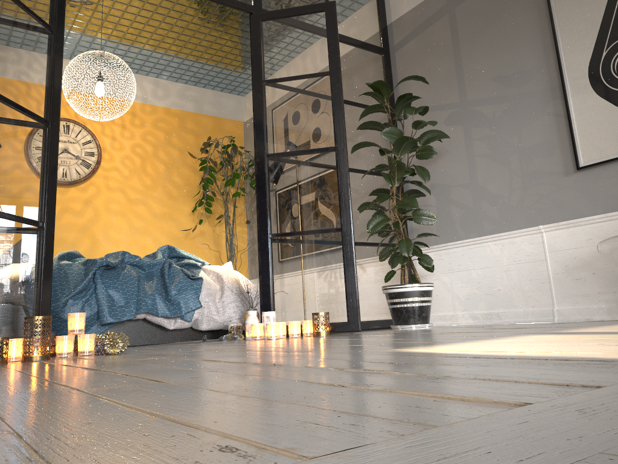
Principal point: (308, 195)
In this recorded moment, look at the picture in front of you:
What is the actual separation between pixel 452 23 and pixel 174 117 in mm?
3497

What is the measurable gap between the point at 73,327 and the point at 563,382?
7.34 feet

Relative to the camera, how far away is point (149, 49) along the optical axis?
564 centimetres

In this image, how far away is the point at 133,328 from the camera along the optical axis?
345 centimetres

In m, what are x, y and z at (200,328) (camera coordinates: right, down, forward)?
(-0.74, 0.90, 3.60)

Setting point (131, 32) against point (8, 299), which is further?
point (131, 32)

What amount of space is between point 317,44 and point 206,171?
243 centimetres

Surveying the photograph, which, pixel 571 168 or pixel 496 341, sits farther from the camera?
pixel 571 168

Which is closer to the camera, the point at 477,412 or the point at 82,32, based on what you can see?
the point at 477,412

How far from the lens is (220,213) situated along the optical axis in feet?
21.0

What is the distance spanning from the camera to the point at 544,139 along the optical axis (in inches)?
136

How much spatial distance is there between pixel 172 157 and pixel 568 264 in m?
4.41

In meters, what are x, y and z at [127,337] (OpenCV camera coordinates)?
(-0.86, 0.67, 2.54)

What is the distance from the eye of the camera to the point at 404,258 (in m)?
3.65

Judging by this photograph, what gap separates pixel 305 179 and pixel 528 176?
1472mm

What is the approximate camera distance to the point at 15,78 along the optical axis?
2657 mm

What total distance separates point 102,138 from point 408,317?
12.9 ft

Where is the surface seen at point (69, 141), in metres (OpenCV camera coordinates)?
(-2.49, -0.56, 5.53)

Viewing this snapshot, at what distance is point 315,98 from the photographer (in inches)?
146

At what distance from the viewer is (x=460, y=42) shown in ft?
13.4

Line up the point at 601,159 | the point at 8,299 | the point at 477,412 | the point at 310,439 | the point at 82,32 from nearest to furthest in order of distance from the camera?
1. the point at 310,439
2. the point at 477,412
3. the point at 8,299
4. the point at 601,159
5. the point at 82,32

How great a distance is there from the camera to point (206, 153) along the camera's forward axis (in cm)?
588

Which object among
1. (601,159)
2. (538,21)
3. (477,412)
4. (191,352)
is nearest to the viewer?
(477,412)
